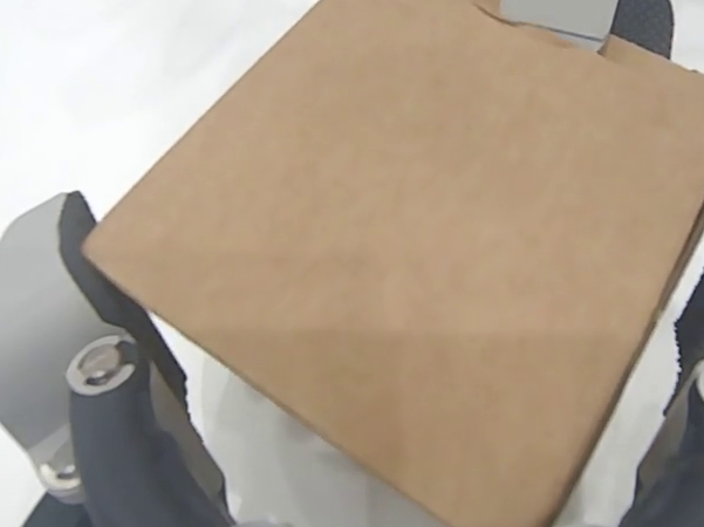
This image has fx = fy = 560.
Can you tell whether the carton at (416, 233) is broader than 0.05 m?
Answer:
yep
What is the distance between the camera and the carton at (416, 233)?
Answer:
about 0.089 m
